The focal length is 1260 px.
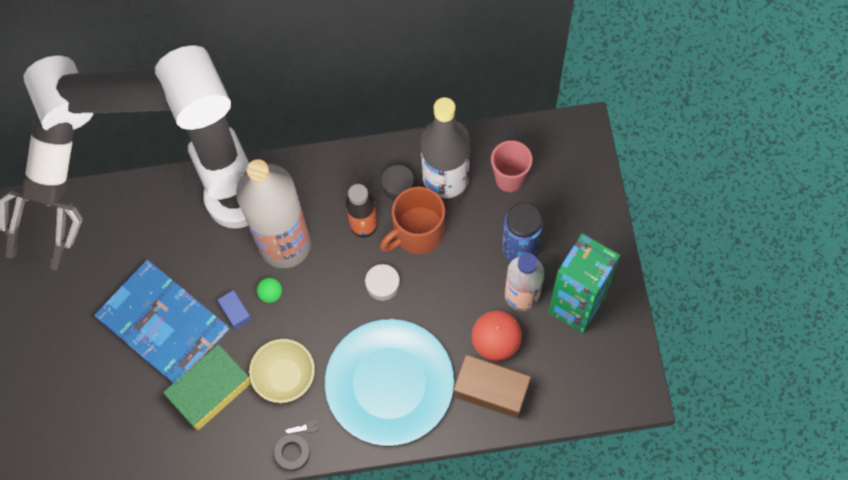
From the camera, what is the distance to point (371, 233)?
211.5cm

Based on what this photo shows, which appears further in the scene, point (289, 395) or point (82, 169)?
point (82, 169)

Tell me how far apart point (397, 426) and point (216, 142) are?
0.53 meters

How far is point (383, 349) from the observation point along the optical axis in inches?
80.68

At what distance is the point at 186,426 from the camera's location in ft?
6.62

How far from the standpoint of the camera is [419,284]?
82.31 inches

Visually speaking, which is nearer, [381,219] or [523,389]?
[523,389]

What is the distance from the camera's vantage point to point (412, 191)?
206.4 cm

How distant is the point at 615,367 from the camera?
2.03 m

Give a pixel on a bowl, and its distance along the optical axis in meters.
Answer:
(281, 370), 2.041 meters

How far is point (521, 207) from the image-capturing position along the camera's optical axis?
1988 millimetres

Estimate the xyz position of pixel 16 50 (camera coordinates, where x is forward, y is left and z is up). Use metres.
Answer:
(2.296, 0.740, 0.344)

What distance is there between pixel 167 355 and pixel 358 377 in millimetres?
311

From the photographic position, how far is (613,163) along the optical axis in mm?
2158

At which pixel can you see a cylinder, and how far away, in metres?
(382, 282), 2.070 metres

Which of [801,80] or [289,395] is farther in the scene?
[801,80]

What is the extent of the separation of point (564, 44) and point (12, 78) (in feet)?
3.56

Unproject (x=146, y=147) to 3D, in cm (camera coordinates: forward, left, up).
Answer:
(273.9, 60.1, 20.0)

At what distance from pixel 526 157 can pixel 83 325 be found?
2.561ft
